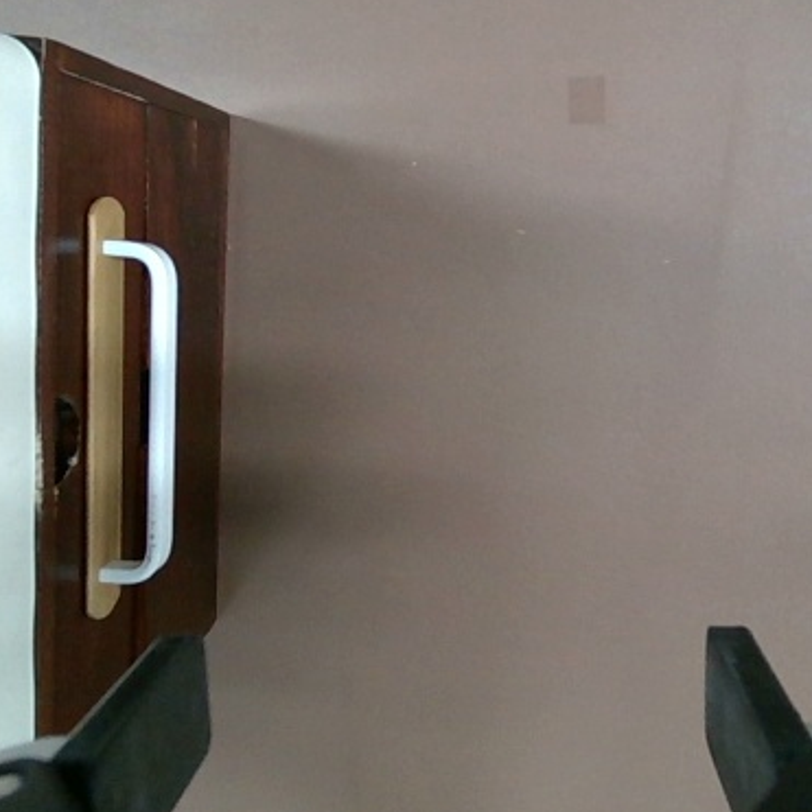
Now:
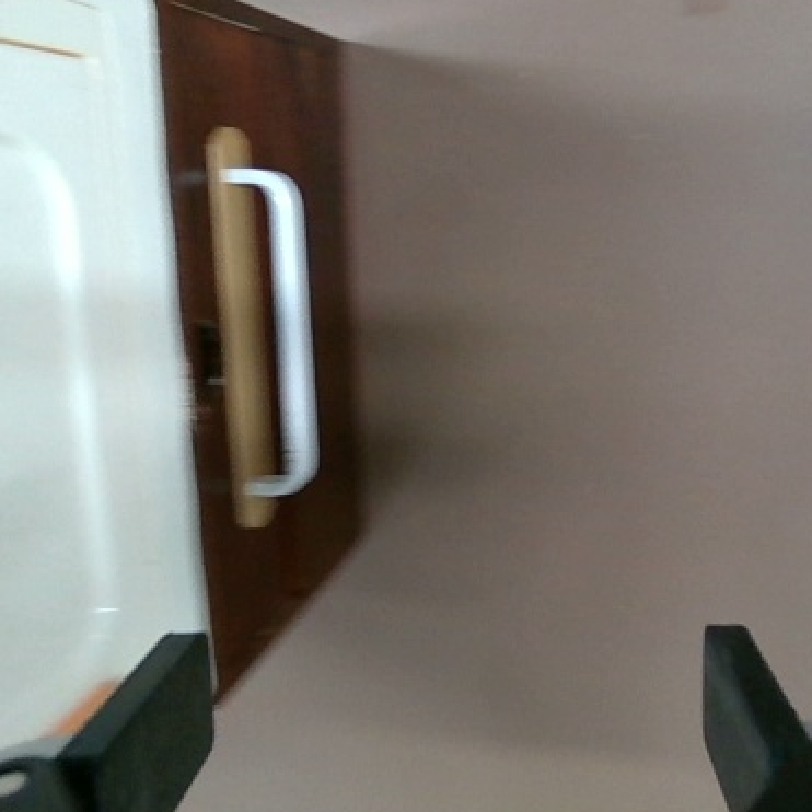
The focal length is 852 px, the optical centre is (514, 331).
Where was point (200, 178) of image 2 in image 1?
[74, 248]
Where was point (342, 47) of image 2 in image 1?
[231, 121]
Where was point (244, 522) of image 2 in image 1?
[91, 611]
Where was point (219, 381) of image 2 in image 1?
[79, 459]
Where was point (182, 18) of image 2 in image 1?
[70, 86]
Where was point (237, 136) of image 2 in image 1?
[115, 207]
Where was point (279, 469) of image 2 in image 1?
[133, 554]
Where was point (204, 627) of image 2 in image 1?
[37, 727]
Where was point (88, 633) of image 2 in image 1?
out of view
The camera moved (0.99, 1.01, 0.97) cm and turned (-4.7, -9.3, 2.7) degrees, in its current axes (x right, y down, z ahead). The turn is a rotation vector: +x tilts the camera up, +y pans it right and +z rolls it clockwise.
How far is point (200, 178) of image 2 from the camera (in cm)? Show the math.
In image 1: (74, 248)
Lens distortion: small
Corrected for the turn = (74, 248) rotated by (4.7, 9.3, -2.7) degrees = (229, 201)
Disparity in x = 229 - 200 = 29 px
Pixels from centre = 229 - 514 = -285 px
Depth = (focal length × move right - pixels from centre × move ahead) / disparity = (852 × 0.99 - (-285) × 0.97) / 29 = (843.48 - (-276.45)) / 29 = 1119.93 / 29 = 38.6 cm
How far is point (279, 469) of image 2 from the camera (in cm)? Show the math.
In image 1: (133, 554)
Lens distortion: small
Corrected for the turn = (133, 554) rotated by (4.7, 9.3, -2.7) degrees = (302, 484)
Disparity in x = 302 - 279 = 23 px
Pixels from centre = 302 - 514 = -212 px
Depth = (focal length × move right - pixels from centre × move ahead) / disparity = (852 × 0.99 - (-212) × 0.97) / 23 = (843.48 - (-205.64)) / 23 = 1049.12 / 23 = 45.6 cm
